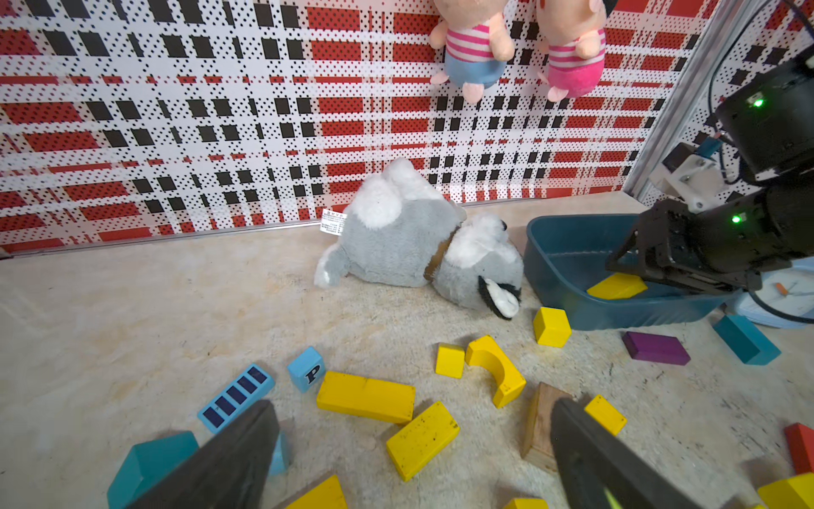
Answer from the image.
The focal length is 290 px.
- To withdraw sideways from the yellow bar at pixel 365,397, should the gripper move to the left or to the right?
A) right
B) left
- A
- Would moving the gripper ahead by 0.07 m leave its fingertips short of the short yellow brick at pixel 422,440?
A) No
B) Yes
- B
